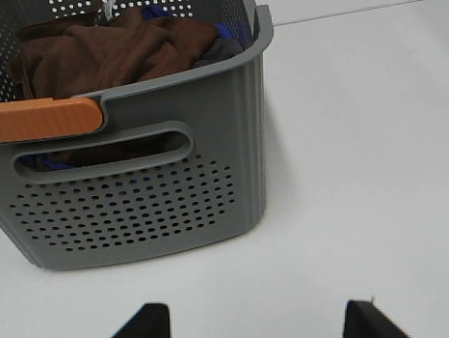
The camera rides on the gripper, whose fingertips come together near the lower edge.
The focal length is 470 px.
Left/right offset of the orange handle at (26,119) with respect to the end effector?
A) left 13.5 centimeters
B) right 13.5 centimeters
A
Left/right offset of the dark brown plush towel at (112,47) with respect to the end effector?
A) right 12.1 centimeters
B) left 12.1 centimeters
B
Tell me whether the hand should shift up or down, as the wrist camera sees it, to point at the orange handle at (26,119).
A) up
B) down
A
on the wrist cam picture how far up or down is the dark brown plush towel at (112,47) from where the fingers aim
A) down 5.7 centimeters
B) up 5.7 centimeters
B
